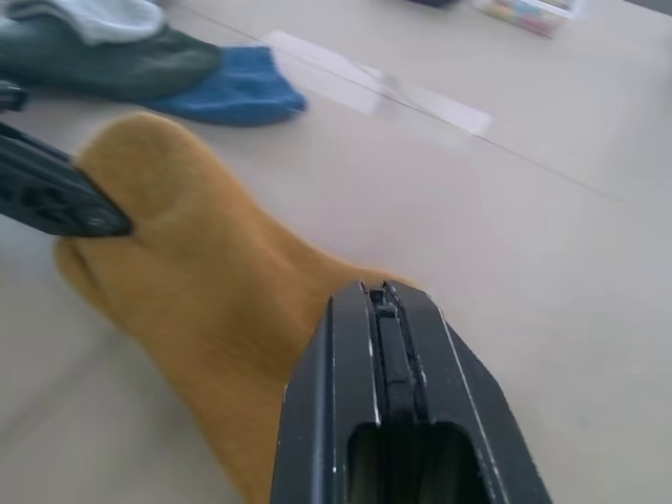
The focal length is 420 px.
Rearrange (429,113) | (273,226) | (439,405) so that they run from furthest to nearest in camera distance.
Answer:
(429,113) → (273,226) → (439,405)

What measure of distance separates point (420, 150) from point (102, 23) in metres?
0.20

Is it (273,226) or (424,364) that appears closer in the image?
(424,364)

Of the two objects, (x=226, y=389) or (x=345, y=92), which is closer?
(x=226, y=389)

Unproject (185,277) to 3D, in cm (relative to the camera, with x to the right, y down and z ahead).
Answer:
(-4.9, 0.9, 14.0)

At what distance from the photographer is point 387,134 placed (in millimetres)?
261

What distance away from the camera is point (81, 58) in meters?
0.23

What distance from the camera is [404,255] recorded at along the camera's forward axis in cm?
19.8

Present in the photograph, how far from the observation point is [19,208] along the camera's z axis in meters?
0.15

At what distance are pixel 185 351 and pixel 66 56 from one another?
0.20m

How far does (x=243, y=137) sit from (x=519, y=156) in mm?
176

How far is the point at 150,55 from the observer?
0.25 m

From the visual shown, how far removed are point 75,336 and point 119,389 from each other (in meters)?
0.03

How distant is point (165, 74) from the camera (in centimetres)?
24.2

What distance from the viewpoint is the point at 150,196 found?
0.15m

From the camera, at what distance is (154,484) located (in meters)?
0.12

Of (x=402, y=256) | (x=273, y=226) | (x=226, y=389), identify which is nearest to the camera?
(x=226, y=389)

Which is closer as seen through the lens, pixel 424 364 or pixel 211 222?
pixel 424 364

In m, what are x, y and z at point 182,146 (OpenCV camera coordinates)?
(-0.053, -0.038, 0.148)

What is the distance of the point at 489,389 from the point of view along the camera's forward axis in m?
0.06

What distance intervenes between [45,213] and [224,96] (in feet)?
0.43

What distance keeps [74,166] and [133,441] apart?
100 millimetres

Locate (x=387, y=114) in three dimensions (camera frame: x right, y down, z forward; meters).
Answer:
(0.039, -0.092, 0.276)
